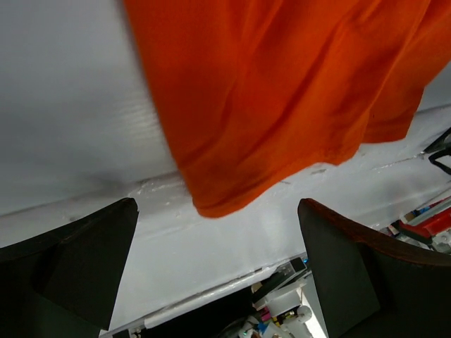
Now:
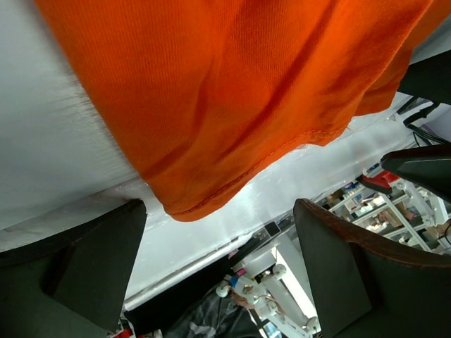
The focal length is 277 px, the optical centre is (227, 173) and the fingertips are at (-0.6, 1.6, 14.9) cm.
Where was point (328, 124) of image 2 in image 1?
[339, 145]
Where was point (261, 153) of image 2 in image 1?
[277, 162]
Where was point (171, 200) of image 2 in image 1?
[199, 191]
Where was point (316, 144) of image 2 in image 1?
[330, 162]
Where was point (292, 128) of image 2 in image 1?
[305, 144]
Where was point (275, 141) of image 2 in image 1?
[290, 154]
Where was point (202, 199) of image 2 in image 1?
[225, 196]
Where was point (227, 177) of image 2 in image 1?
[247, 179]
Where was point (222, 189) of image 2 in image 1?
[242, 190]
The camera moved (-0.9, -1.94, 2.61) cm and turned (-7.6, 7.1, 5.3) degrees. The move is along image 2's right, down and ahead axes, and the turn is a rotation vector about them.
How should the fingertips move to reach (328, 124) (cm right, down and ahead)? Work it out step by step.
Same point in image 1: (339, 145)
Lens distortion: small
With the camera's turn undone = (339, 145) rotated by (7.6, -7.1, -5.3) degrees = (298, 100)
Shift in x = 298 − 328 = -30 px
Pixels from centre = 298 − 227 = 71 px
Depth = (focal length × move right − pixels from centre × move ahead) ÷ shift = (277 × (-0.9) − 71 × 2.61) ÷ (-30) = (-249.3 − 185.31) ÷ (-30) = -434.61 ÷ (-30) = 14.5 cm
Right of the camera = (x − centre x) × depth ÷ focal length = (328 − 227) × 14.5 ÷ 277 = 5.3 cm
Down from the camera = (y − centre y) × depth ÷ focal length = (124 − 173) × 14.5 ÷ 277 = -2.6 cm
Offset = (right, down, depth) − fingertips = (5.3, -2.6, 14.5) − (-0.6, 1.6, 14.9) = (5.9, -4.2, -0.4) cm
Between the fingers? no
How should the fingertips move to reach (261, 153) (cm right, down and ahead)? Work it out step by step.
Same point in image 1: (277, 162)
Lens distortion: small
With the camera's turn undone = (277, 162) rotated by (7.6, -7.1, -5.3) degrees = (240, 122)
Shift in y = 122 − 153 = -31 px
Pixels from centre = 122 − 173 = -51 px
Depth = (focal length × move down − pixels from centre × move ahead) ÷ shift = (277 × (-1.94) − (-51) × 2.61) ÷ (-31) = (-537.38 − (-133.11)) ÷ (-31) = -404.27 ÷ (-31) = 13.0 cm
Right of the camera = (x − centre x) × depth ÷ focal length = (261 − 227) × 13.0 ÷ 277 = 1.6 cm
Down from the camera = (y − centre y) × depth ÷ focal length = (153 − 173) × 13.0 ÷ 277 = -0.9 cm
Offset = (right, down, depth) − fingertips = (1.6, -0.9, 13.0) − (-0.6, 1.6, 14.9) = (2.2, -2.5, -1.9) cm
Between the fingers? no
